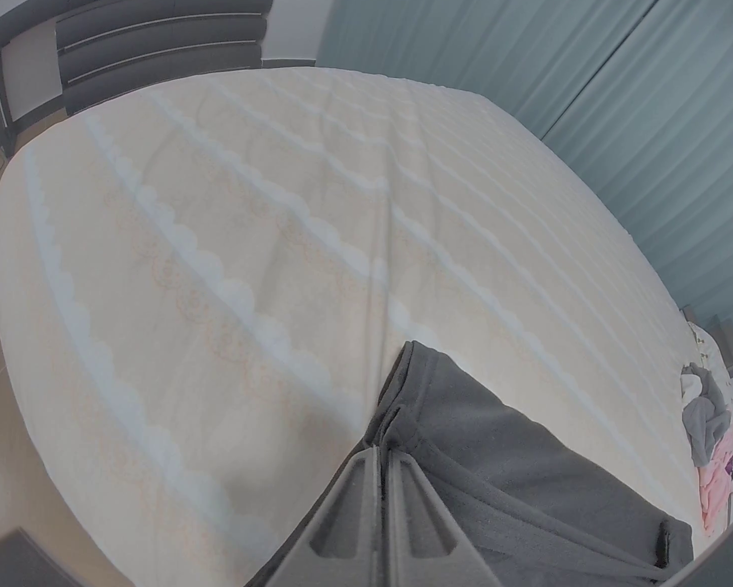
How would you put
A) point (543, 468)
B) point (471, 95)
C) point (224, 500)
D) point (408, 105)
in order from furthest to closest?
point (471, 95) > point (408, 105) > point (543, 468) > point (224, 500)

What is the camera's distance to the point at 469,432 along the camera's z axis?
0.135m

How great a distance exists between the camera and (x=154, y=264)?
0.129 m

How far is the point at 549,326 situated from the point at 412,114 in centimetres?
39.9

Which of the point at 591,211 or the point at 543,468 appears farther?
the point at 591,211

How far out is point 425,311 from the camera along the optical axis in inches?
6.95

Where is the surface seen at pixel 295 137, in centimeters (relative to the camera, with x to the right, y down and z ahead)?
(-7.4, -16.0, 24.6)

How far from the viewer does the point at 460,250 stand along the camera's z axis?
0.228 metres

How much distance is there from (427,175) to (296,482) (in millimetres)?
307

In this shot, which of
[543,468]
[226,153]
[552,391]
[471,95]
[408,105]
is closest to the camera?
[543,468]

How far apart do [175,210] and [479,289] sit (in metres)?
0.236

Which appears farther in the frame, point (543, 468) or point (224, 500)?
point (543, 468)

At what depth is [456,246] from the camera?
229 mm

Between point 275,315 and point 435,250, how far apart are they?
0.140 metres

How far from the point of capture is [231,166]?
193mm

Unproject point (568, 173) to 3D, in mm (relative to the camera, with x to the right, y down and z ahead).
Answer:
(730, -464, 766)

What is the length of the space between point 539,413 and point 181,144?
372 mm

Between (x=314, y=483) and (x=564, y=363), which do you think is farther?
(x=564, y=363)

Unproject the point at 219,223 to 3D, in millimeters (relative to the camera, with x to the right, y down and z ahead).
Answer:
(-95, -47, 158)

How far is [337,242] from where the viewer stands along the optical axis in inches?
7.14

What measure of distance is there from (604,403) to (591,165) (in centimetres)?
142.6

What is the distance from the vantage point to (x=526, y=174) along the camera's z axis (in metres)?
0.466

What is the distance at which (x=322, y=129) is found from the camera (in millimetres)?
271
